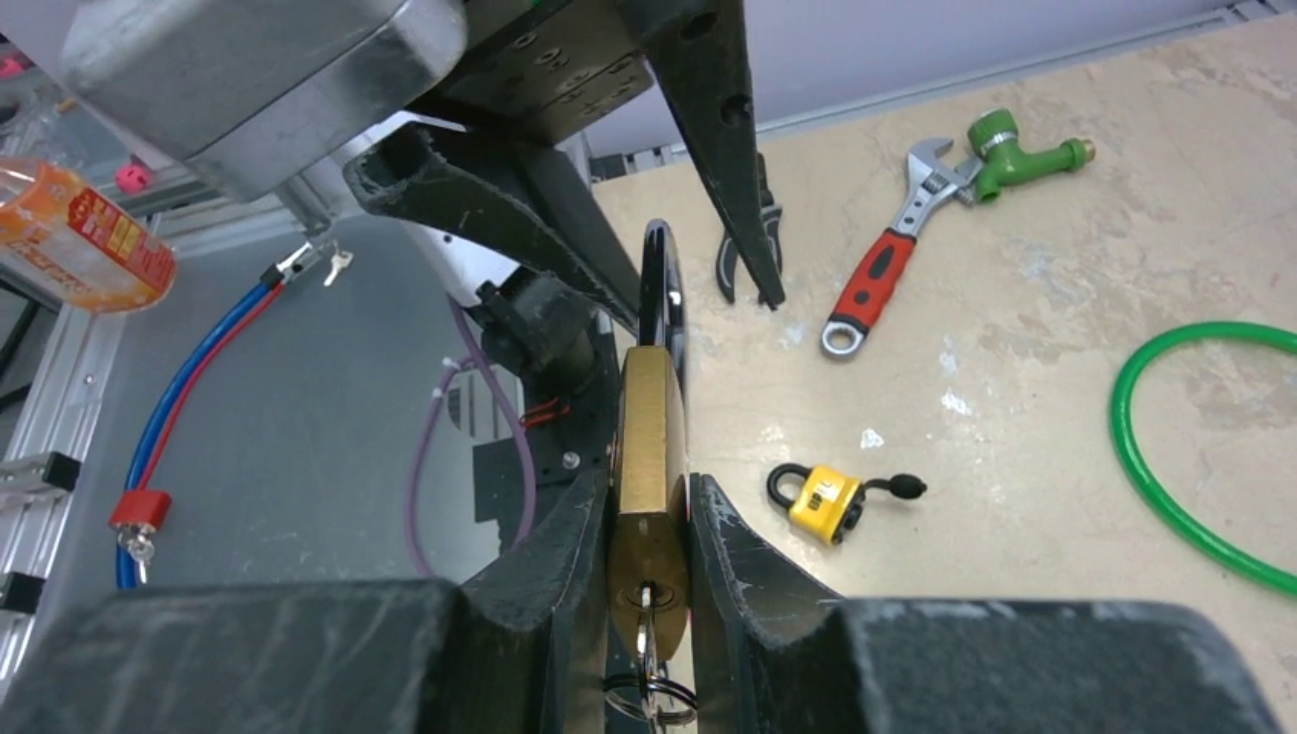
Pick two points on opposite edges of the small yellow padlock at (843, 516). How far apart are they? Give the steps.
True span ≈ 4.3 cm
Edges: (841, 541), (847, 477)
Apparent span = √((847 − 841)² + (541 − 477)²) = 64 px
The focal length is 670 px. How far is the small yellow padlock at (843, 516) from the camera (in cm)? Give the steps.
Distance = focal length × true span ÷ apparent span = 670 × 4.3 ÷ 64 = 45.0 cm
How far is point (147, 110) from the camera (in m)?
0.098
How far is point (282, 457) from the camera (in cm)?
57.1
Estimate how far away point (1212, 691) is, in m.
0.031
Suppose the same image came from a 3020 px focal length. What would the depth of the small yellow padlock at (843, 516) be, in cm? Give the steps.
Distance = focal length × true span ÷ apparent span = 3020 × 4.3 ÷ 64 = 202.9 cm
